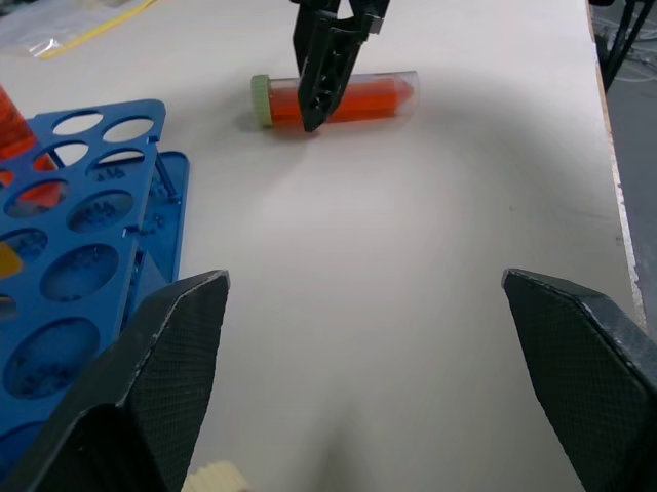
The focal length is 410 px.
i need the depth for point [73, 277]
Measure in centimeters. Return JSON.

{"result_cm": 15.6}

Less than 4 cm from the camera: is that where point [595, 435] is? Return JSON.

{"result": false}

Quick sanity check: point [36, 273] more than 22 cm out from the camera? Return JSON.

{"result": false}

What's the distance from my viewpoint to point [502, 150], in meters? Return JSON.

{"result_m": 0.253}

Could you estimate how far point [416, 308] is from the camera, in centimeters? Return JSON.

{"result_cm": 17.8}

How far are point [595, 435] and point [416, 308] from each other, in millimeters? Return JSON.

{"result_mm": 112}

